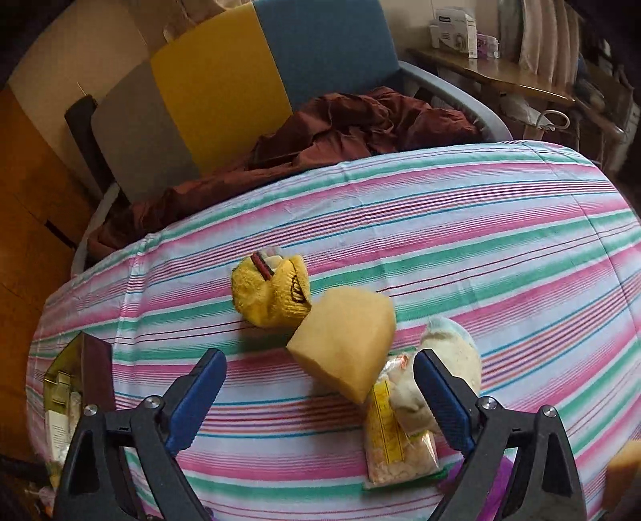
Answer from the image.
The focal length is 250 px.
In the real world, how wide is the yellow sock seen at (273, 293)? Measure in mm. 63 millimeters
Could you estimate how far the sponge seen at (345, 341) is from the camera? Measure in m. 0.143 meters
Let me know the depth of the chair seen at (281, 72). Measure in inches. 20.4 inches
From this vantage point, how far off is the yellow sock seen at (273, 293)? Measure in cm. 18.1 centimeters
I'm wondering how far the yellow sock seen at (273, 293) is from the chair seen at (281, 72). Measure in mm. 700 millimeters
